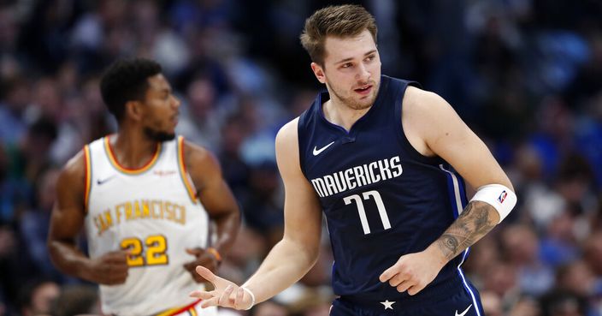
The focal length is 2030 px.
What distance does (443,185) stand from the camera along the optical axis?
11.3 m

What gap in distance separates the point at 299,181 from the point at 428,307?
1.26 metres

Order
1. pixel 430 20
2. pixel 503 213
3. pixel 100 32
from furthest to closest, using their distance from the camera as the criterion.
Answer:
pixel 430 20, pixel 100 32, pixel 503 213

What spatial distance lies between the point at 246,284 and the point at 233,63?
17.7m

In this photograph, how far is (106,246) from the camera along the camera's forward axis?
14125 mm

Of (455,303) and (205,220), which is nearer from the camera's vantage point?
(455,303)

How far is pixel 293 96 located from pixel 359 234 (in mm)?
18803

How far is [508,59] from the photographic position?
31.7 metres

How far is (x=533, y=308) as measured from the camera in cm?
2016

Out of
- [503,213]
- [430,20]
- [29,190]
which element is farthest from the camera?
[430,20]

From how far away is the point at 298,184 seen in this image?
12023 millimetres

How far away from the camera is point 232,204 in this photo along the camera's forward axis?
14445 mm

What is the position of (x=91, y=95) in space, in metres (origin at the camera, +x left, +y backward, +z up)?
(2.48, -24.06, 0.74)

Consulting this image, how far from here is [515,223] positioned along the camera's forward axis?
26187 mm

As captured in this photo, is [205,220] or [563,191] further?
[563,191]

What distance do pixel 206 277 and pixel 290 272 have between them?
105 cm

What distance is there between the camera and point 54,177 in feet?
69.5

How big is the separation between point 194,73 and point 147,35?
792 mm

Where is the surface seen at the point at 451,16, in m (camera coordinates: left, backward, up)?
(-2.30, -30.92, 2.15)

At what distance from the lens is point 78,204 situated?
1414 cm

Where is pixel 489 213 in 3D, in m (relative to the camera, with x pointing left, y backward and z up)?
(-1.01, -10.84, -0.30)

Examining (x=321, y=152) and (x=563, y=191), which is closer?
(x=321, y=152)

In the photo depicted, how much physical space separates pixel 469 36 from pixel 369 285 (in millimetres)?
20713
